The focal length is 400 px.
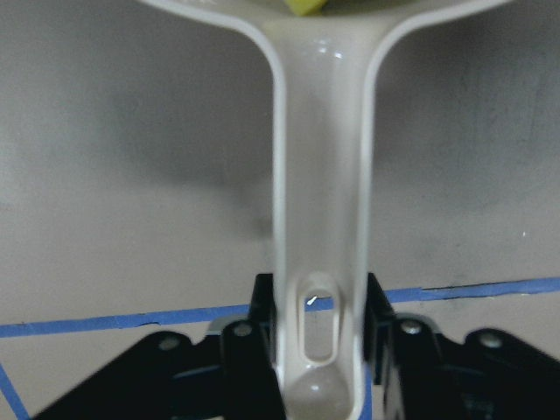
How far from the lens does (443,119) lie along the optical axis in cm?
20.0

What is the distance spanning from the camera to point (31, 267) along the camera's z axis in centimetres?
23.9

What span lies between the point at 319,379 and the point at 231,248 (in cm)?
9.6

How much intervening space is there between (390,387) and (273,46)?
117 millimetres

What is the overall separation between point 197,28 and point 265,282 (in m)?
0.123

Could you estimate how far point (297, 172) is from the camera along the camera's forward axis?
0.161 metres

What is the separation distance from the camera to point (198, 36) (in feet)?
0.621

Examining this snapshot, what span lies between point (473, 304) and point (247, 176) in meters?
0.153

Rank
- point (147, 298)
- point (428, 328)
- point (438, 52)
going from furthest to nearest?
point (147, 298)
point (438, 52)
point (428, 328)

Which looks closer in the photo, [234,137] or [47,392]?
[234,137]

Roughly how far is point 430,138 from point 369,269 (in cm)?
8.0

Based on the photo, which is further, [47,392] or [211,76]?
[47,392]

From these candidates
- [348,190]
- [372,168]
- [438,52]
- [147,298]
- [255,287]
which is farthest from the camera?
[147,298]

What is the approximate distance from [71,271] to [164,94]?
0.122 metres

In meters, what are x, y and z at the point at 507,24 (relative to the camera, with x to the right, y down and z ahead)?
(0.102, -0.085, 0.185)

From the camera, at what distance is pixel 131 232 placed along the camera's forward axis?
225 millimetres

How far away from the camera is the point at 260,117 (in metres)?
0.204

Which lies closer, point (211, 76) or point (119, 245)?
point (211, 76)

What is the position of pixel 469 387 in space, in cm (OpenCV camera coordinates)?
(4.7, 4.5, 10.2)

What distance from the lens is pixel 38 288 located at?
0.244 metres

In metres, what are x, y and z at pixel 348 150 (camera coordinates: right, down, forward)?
(0.025, -0.023, 0.157)

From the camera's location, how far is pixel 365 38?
0.148 meters

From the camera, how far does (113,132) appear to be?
20.6 centimetres
